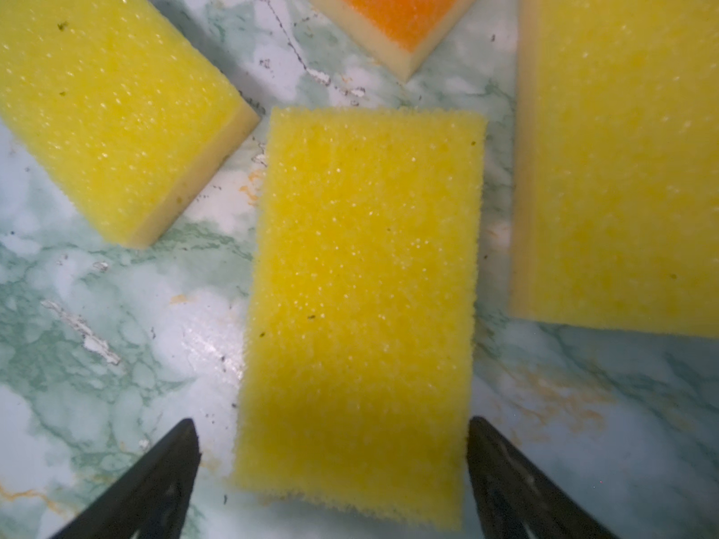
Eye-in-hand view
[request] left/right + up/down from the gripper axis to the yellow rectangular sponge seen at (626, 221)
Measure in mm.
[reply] You'd move 90 millimetres to the right and 58 millimetres up.
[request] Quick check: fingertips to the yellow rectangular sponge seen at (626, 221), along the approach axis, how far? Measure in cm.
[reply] Around 2.4 centimetres forward.
